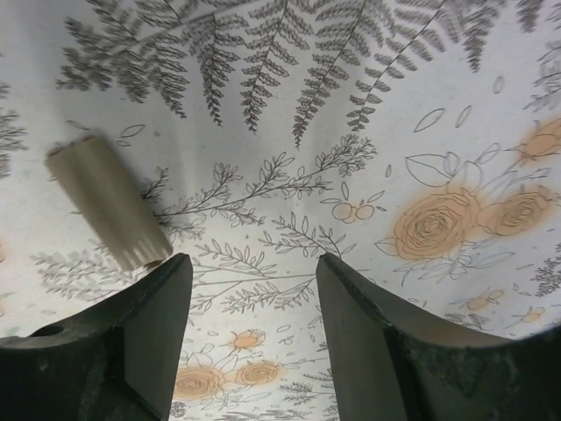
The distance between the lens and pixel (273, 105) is 13.3 cm.
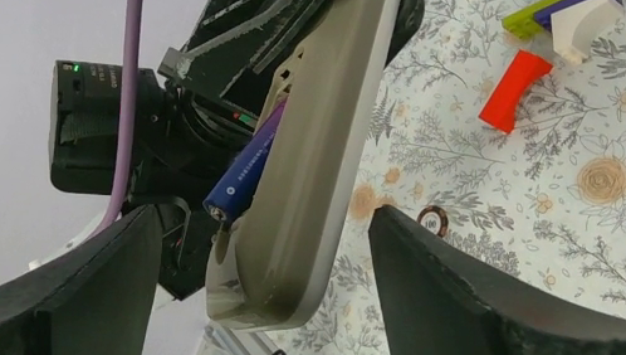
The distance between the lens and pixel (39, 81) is 63.9 cm.
